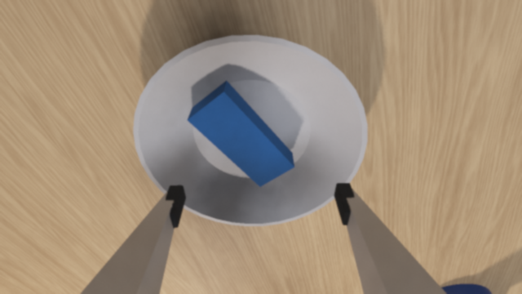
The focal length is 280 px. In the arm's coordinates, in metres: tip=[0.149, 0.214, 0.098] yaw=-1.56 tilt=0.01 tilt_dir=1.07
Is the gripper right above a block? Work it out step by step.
Block: at (241, 135)
Where the gripper would land: (260, 114)
Offset right in the picture ≈ -0.012 m
Offset up in the picture ≈ -0.004 m
Picture right, in the arm's axes = (cos(yaw), sin(yaw)) = (cos(-1.56), sin(-1.56)) = (0.011, -1.000)
Picture up, in the arm's axes = (-sin(yaw), cos(yaw)) = (1.000, 0.011)
Move = offset right · picture right + offset up · picture up = -0.012 · (0.011, -1.000) + (-0.004) · (1.000, 0.011) = (-0.004, 0.012) m
Target = tip + move = (0.149, 0.214) + (-0.004, 0.012) = (0.145, 0.226) m
Length of the move = √((-0.004)² + 0.012²) = 0.013 m
Lined up (within 0.02 m)? 0.013 < 0.02, so yes
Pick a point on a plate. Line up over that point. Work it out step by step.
Plate: at (283, 103)
Where the gripper would land: (260, 114)
Offset right in the picture ≈ 0.015 m
Offset up in the picture ≈ 0.008 m
Picture right, in the arm's axes = (cos(yaw), sin(yaw)) = (cos(-1.56), sin(-1.56)) = (0.011, -1.000)
Picture up, in the arm's axes = (-sin(yaw), cos(yaw)) = (1.000, 0.011)
Move = offset right · picture right + offset up · picture up = 0.015 · (0.011, -1.000) + 0.008 · (1.000, 0.011) = (0.008, -0.015) m
Target = tip + move = (0.149, 0.214) + (0.008, -0.015) = (0.157, 0.199) m
Length of the move = √(0.008² + (-0.015)²) = 0.017 m
Lined up before moving (within 0.02 m)? 0.017 < 0.02, so yes
